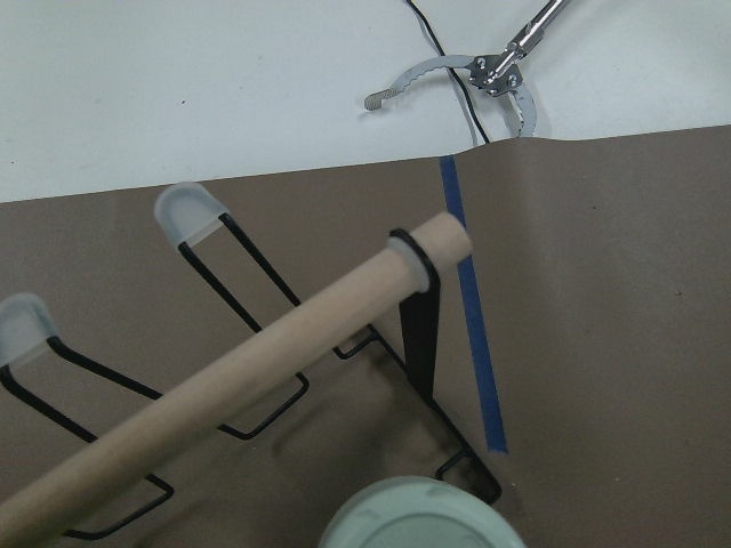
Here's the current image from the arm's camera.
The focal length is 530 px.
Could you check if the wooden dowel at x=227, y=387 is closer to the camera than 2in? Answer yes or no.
No
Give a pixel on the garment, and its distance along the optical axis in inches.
Garment not visible
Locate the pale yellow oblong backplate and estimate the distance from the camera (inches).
No pale yellow oblong backplate in this image
